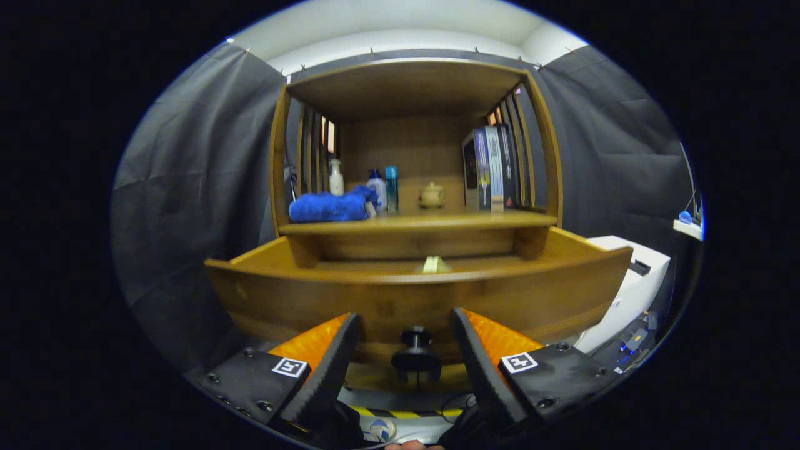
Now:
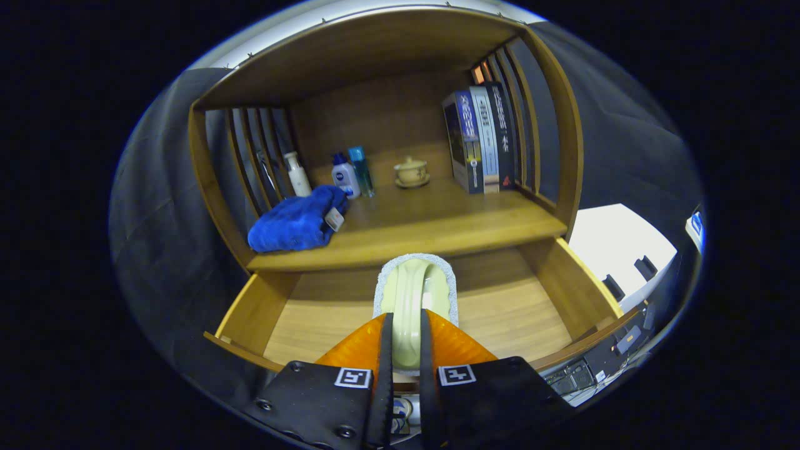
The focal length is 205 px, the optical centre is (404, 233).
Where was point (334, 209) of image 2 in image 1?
[370, 202]
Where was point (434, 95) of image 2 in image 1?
[456, 135]
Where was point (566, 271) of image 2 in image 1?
[559, 246]
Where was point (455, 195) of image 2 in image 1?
[467, 211]
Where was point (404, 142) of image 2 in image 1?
[428, 171]
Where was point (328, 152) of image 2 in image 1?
[365, 169]
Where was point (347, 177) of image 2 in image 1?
[379, 190]
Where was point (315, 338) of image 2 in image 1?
hidden
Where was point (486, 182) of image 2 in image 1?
[493, 201]
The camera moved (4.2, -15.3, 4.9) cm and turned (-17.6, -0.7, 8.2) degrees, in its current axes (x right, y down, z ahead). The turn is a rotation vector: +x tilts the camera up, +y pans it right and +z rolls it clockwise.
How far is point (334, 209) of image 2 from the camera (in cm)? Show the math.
Same point in image 1: (370, 202)
Lens distortion: small
Without the rotation = (370, 202) rotated by (17.6, 0.7, -8.2) degrees = (360, 138)
Parallax in y = 138 - 209 = -71 px
Pixels from centre = 138 - 233 = -95 px
Depth = (focal length * move down - pixels from centre * move ahead) / parallax = (205 * (-15.3) - (-95) * 4.9) / (-71) = (-3136.5 - (-465.5)) / (-71) = -2671 / (-71) = 37.6 cm
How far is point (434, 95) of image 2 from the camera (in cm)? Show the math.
Same point in image 1: (456, 135)
Lens distortion: too large to triangulate
Depth ~ 42.2 cm
